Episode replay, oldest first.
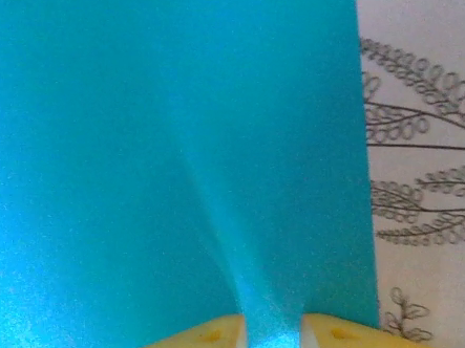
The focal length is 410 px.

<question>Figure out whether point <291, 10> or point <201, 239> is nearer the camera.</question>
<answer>point <291, 10></answer>
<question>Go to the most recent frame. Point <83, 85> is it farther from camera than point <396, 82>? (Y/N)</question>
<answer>Y</answer>
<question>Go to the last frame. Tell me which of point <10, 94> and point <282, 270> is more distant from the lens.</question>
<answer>point <10, 94></answer>
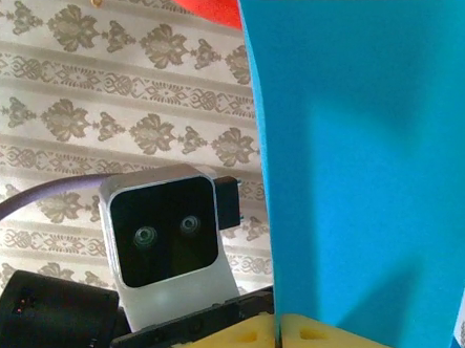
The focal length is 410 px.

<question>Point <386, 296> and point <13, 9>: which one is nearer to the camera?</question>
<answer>point <386, 296></answer>
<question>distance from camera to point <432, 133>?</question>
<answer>0.092 m</answer>
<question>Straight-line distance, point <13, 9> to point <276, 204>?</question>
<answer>0.676 m</answer>
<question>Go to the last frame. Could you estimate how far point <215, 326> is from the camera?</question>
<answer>0.172 m</answer>
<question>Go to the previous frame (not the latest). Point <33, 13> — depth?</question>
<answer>0.092 m</answer>
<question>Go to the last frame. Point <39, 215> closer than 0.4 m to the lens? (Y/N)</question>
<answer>N</answer>
